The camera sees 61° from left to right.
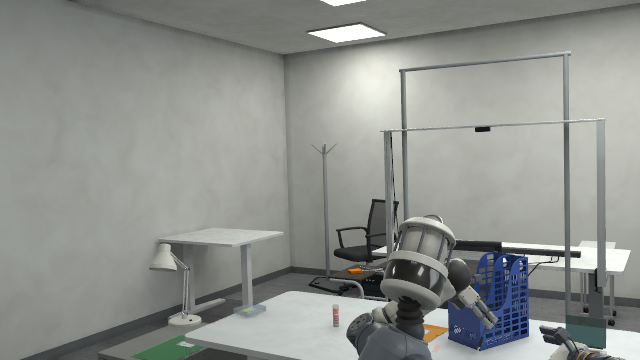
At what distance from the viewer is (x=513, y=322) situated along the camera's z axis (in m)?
2.13

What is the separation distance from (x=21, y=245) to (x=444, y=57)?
423.6 centimetres

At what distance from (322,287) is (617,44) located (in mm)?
3679

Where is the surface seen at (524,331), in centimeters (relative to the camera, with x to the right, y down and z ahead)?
(78.0, 57.8, 208.5)

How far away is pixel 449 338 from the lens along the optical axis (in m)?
2.06

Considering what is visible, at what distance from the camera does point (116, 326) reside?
4564 millimetres

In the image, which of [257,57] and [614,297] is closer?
[614,297]

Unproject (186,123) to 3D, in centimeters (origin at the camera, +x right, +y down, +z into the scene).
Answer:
(-129.0, -54.6, 528.1)

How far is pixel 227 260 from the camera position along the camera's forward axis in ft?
19.01

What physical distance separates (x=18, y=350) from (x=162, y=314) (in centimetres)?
133.0

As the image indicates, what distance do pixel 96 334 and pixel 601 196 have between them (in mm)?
3799

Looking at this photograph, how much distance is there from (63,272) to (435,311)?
3.01 metres

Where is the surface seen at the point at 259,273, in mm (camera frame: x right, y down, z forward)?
(-695, 1074, 6277)

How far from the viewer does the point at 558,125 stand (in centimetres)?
516.9

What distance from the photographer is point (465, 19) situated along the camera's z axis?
17.049 ft

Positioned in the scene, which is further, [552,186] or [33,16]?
[552,186]

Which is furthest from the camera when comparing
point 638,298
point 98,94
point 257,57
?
point 257,57

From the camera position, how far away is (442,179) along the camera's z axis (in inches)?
227.23

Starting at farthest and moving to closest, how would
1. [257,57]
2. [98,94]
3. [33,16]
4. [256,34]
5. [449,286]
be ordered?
[257,57], [256,34], [98,94], [33,16], [449,286]

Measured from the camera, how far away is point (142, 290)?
4.81m

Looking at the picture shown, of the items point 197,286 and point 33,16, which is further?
point 197,286

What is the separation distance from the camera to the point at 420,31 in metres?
5.66

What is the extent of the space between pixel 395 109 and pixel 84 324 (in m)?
3.70
